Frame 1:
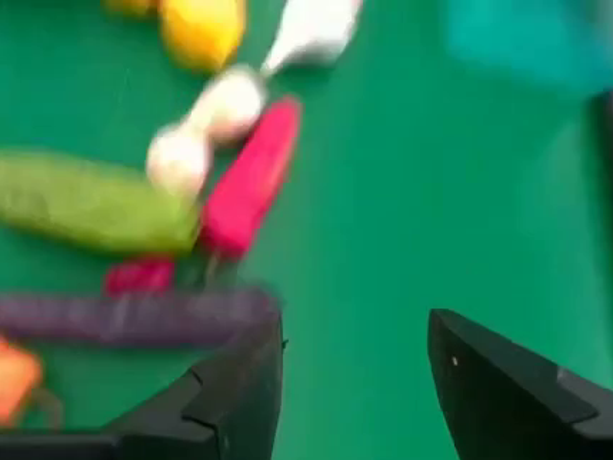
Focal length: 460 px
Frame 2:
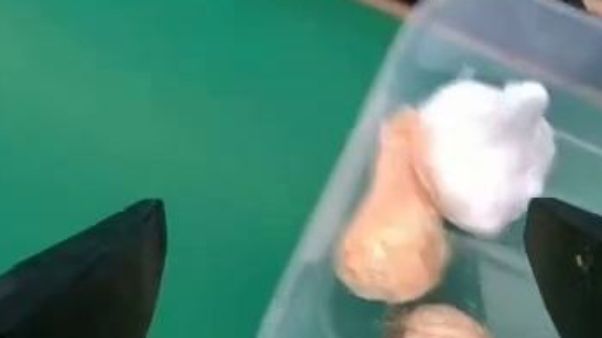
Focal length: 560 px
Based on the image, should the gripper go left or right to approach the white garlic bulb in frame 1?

Left.

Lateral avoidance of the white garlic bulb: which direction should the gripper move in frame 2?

Left.

